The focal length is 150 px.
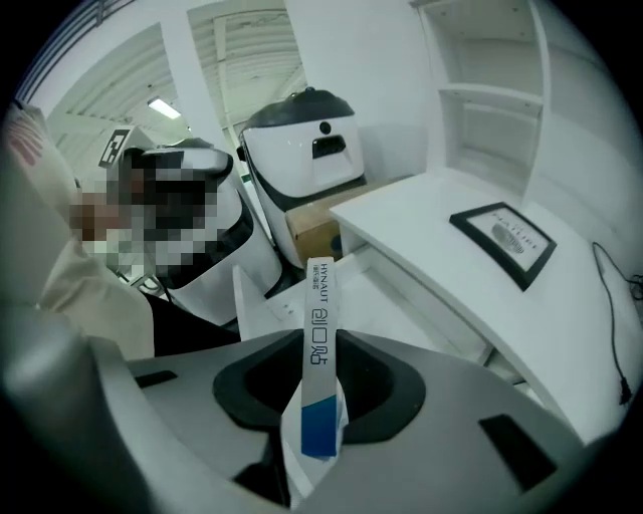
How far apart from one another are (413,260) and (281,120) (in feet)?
2.028

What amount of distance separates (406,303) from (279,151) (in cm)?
65.3

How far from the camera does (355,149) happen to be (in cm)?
61.3

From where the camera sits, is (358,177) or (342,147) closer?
(342,147)

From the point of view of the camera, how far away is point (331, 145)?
1.793 feet

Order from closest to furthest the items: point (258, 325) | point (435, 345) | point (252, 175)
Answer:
point (258, 325), point (435, 345), point (252, 175)

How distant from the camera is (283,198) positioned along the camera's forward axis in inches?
24.53

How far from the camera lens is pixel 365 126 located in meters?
0.715

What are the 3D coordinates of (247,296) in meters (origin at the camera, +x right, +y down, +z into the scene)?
(-0.115, 0.065, 0.221)

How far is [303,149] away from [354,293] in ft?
1.797

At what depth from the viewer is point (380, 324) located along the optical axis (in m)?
0.299

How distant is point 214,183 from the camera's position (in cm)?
14.9

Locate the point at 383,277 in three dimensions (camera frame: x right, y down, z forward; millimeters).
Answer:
(163, 58, 376)

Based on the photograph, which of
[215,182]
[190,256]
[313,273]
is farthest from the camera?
[190,256]

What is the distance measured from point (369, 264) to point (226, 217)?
567 mm

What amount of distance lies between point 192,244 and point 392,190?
27.06 inches

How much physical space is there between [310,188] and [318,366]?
2.072 feet

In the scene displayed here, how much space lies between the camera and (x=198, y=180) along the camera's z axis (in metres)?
0.132

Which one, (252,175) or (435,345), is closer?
(435,345)

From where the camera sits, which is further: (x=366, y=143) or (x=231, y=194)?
(x=366, y=143)

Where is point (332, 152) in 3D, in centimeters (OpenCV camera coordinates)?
(4.8, -44.0, 57.1)

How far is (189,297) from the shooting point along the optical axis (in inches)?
20.65

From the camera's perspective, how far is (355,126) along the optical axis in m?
0.568
